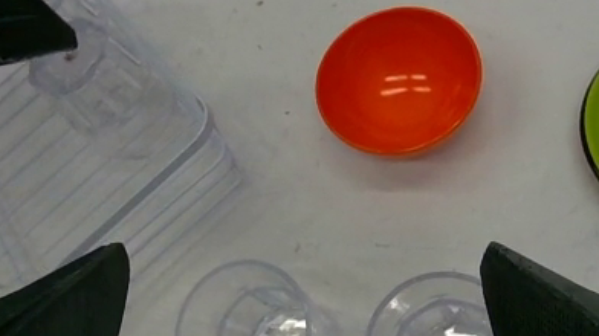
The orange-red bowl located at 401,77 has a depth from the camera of 0.435 metres.
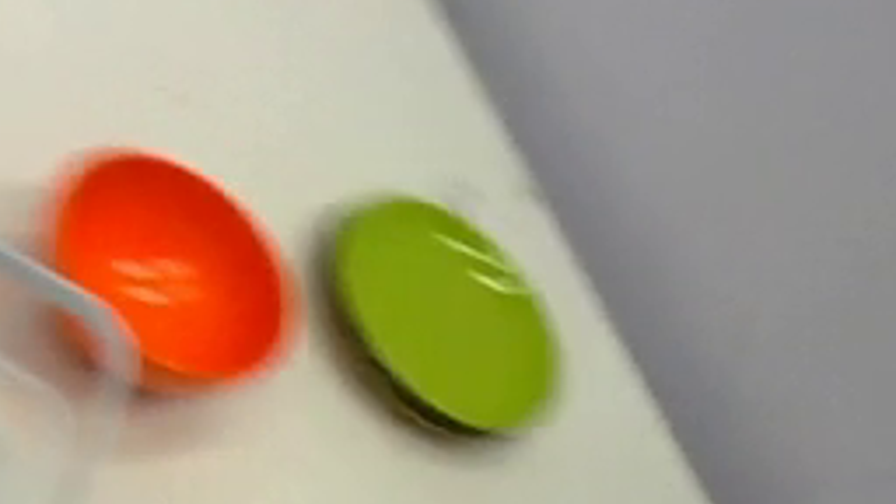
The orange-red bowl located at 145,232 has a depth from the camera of 0.591 metres.
